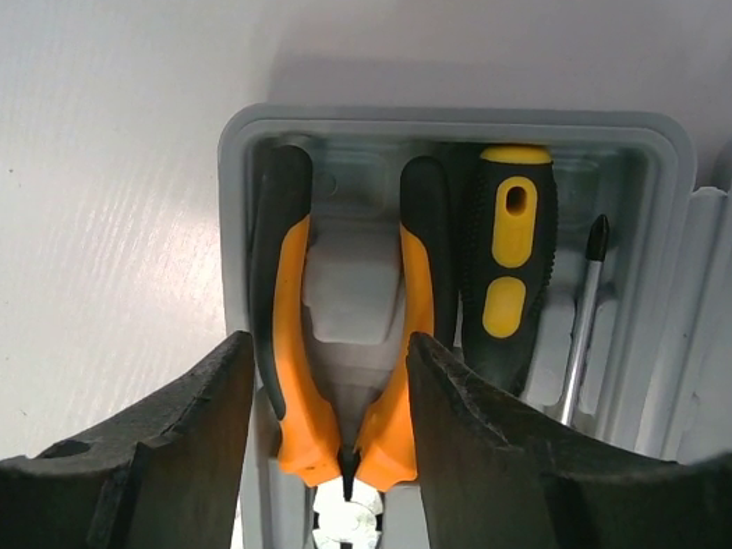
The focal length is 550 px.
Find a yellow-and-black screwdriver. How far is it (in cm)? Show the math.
Location: (509, 220)
Opposite edges: (462, 265), (551, 272)
Size in pixels = √((551 − 462)² + (272 − 265)²) = 89 px
Real size ≈ 2.3 cm
Distance = focal length × real size / size in pixels = 550 × 2.3 / 89 = 14.2 cm
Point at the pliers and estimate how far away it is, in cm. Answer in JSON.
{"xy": [346, 510], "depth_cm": 18.4}
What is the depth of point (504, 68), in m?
0.15
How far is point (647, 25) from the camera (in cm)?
14.0
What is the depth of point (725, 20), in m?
0.14
